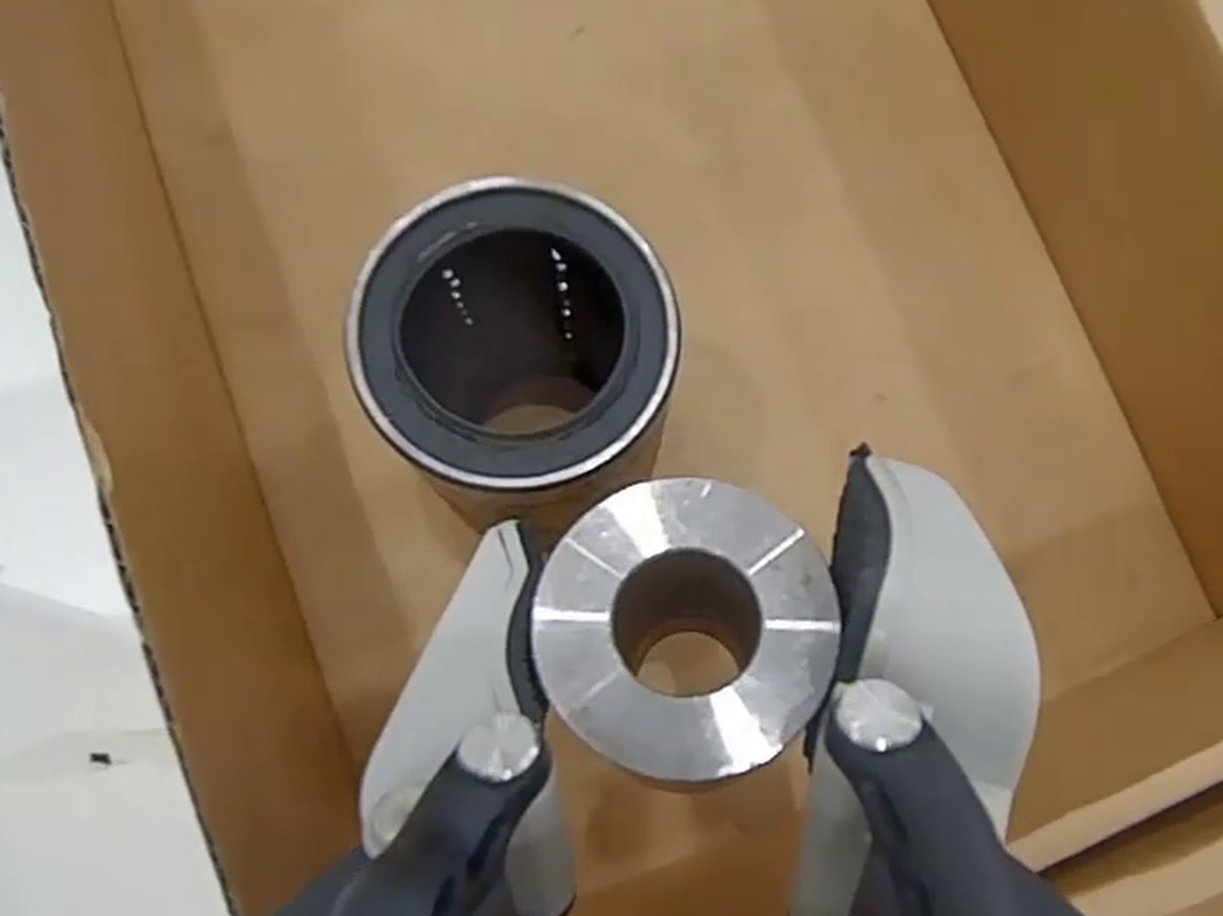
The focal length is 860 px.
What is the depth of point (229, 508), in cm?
16.8
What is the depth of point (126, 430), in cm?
13.8
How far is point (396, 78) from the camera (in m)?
0.208
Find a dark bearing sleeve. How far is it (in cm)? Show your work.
Pixel: (370, 352)
Opposite edges: (346, 325), (680, 356)
Apparent span = sqrt((680 - 346)^2 + (356 - 325)^2) = 335 px
Physical span: about 5.0 cm
Distance = focal length * physical span / apparent span = 860 * 5.0 / 335 = 12.8 cm
